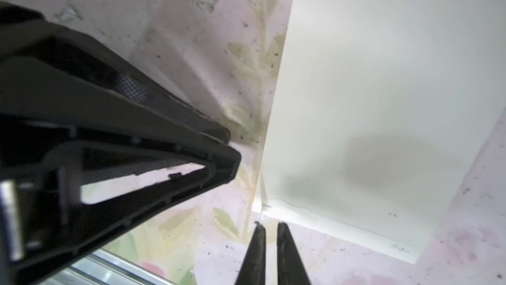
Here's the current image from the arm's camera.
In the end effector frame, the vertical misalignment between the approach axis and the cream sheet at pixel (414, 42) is 3.0 in up.
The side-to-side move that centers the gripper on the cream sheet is 2.5 in to the right.
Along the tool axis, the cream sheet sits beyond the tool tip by 1.2 in.
